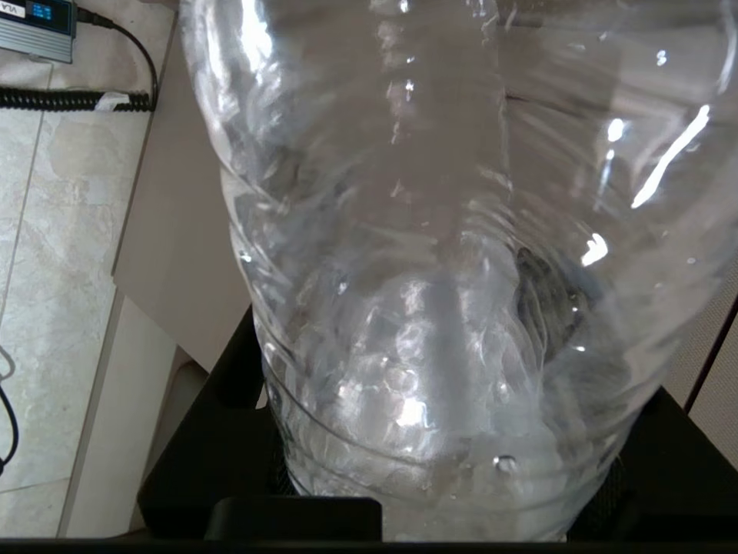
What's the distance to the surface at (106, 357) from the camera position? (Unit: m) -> About 0.787 m from the camera.
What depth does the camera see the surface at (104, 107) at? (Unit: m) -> The camera is 0.684 m from the surface at (104, 107).
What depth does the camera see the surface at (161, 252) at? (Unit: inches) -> About 25.2 in.
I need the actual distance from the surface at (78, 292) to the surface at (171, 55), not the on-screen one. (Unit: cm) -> Roughly 36.9 cm in a straight line.
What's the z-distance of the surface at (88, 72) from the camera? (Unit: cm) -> The surface at (88, 72) sits about 65.6 cm away.
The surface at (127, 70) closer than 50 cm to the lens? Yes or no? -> No
